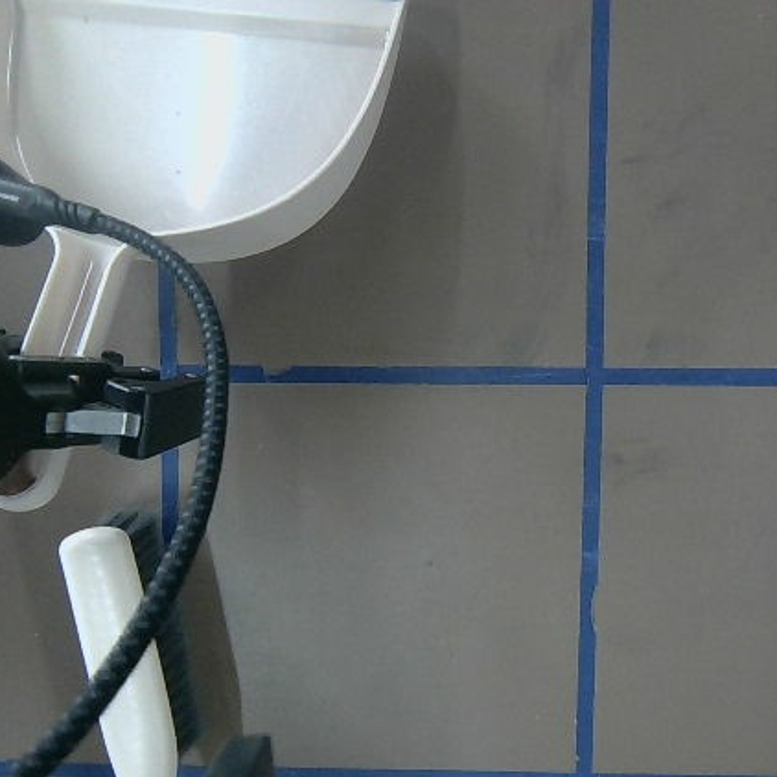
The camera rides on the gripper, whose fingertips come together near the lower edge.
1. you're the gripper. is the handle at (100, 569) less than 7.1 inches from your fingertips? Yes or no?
no
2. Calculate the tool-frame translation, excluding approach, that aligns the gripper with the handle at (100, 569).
left 8.0 inches / down 1.4 inches
